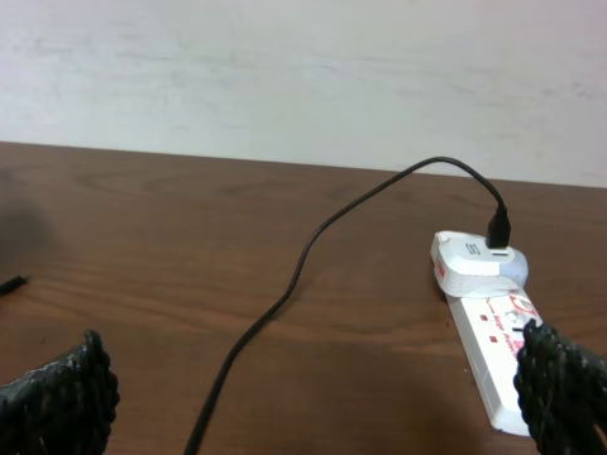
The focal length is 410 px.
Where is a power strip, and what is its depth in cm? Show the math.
Location: (481, 273)
Edge pixels: (461, 342), (536, 314)
Apparent span = √((536 − 461)² + (342 − 314)²) = 80 px
True span ≈ 6.1 cm
Depth = focal length × true span ÷ apparent span = 410 × 6.1 ÷ 80 = 31.3 cm
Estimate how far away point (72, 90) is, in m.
0.580
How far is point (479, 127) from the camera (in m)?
0.577
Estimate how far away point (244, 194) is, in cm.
52.9
